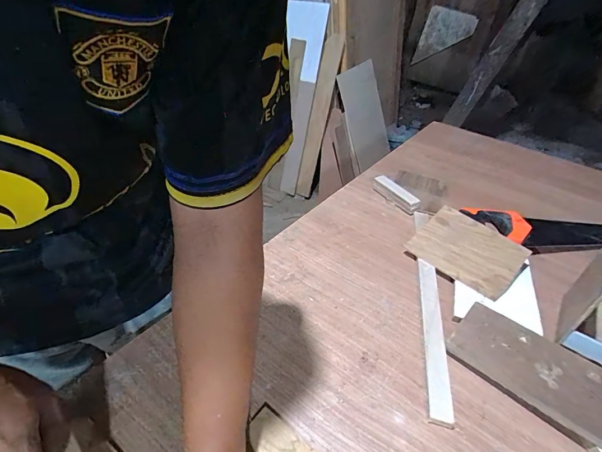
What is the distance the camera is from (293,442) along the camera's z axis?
389 mm

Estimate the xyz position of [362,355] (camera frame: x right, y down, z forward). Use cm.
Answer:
(8.4, 17.6, 48.3)

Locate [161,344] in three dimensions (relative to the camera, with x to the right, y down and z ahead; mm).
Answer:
(-188, 159, 478)

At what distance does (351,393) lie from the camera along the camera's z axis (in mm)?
439

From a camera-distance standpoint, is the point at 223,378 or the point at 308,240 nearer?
the point at 223,378

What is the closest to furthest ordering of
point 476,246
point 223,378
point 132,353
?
point 223,378
point 132,353
point 476,246

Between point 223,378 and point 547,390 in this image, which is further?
point 547,390

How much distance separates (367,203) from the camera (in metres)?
0.775

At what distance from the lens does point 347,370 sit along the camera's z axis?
0.464 m

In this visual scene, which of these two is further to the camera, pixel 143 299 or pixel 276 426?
pixel 143 299

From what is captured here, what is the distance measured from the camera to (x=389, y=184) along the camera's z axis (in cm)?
78.0

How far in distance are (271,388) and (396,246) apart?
347 millimetres

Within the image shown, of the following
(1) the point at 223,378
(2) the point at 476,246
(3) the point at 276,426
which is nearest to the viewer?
(1) the point at 223,378

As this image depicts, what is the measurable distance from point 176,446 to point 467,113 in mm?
1897

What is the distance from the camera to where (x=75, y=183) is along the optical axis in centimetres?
25.0

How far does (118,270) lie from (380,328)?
1.182ft

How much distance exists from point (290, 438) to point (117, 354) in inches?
9.66

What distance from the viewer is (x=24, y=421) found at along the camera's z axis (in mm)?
308

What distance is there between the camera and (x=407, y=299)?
55.7 cm

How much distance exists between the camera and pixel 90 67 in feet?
0.649

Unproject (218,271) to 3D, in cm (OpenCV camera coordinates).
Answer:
(-6.9, 3.7, 29.5)

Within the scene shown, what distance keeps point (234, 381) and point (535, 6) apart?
74.53 inches

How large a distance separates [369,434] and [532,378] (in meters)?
0.219
